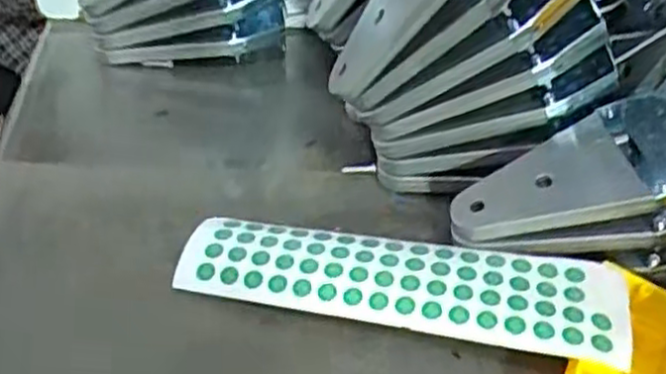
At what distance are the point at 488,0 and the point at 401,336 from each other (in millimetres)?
173

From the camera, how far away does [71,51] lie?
57.7 cm

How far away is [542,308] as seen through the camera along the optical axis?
35.8 centimetres

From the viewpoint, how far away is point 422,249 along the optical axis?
392mm

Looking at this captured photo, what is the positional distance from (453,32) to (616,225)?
0.13 metres

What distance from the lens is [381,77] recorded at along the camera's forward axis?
1.349ft

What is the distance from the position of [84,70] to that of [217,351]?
293 millimetres

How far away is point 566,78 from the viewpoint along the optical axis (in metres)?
0.40

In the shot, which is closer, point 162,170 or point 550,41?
point 550,41

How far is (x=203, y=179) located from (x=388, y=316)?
0.518ft

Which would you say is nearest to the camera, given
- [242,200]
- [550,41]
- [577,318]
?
[577,318]

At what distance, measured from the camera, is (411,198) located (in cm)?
45.6

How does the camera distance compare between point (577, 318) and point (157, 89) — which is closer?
point (577, 318)

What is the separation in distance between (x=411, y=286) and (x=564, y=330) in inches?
2.92

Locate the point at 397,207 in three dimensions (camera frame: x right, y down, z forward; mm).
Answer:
(39, 12, 452)

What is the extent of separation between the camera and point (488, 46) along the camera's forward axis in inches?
15.16

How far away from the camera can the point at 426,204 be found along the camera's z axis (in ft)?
1.48

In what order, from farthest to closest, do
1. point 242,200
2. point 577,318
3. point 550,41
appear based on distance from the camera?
1. point 242,200
2. point 550,41
3. point 577,318

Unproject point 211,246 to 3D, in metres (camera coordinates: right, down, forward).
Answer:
(-0.065, 0.032, 0.397)

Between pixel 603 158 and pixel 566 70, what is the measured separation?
52mm

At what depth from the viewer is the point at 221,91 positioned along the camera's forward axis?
21.68 inches

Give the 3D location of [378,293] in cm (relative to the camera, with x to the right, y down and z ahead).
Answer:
(2.2, 5.2, 36.6)

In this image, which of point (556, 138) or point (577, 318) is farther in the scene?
point (556, 138)
